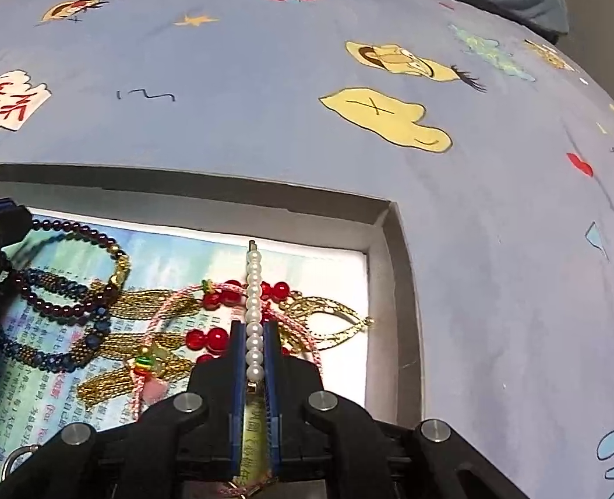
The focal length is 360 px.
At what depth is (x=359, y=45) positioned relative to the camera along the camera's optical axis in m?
0.347

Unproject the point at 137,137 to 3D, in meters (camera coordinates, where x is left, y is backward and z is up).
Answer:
(0.107, -0.204, 0.073)

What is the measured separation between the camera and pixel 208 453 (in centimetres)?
6.4

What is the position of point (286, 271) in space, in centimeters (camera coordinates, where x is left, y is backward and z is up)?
(0.9, -15.5, -1.0)

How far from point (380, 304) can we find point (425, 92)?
0.241 metres

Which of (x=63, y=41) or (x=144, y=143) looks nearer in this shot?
(x=144, y=143)

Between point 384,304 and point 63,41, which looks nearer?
point 384,304

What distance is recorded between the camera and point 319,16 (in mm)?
398

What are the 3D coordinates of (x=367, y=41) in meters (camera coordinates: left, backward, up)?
(-0.079, -0.361, 0.238)

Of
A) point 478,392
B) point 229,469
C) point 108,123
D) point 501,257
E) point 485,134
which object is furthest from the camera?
point 485,134

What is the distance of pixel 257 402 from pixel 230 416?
0.050 m

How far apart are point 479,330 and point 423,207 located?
7.7cm

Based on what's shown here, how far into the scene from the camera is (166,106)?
8.97 inches

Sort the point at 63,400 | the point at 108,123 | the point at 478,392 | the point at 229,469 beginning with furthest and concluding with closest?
1. the point at 108,123
2. the point at 478,392
3. the point at 63,400
4. the point at 229,469

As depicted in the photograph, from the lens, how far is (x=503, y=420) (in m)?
0.129

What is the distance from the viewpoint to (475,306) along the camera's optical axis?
16.3cm

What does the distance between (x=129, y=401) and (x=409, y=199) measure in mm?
175

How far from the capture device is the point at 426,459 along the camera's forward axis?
2.42 inches

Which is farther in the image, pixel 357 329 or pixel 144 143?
pixel 144 143

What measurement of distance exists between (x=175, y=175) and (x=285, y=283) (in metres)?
0.066

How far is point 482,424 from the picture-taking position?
0.127 m

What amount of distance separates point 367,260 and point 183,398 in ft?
0.351

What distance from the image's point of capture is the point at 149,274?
0.483ft
